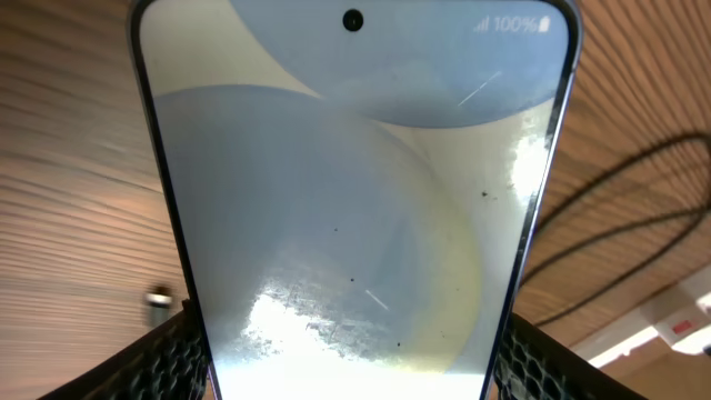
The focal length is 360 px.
gripper translation to the phone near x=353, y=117 - right: 0.0 centimeters, up: 5.7 centimeters, back: 0.6 centimeters
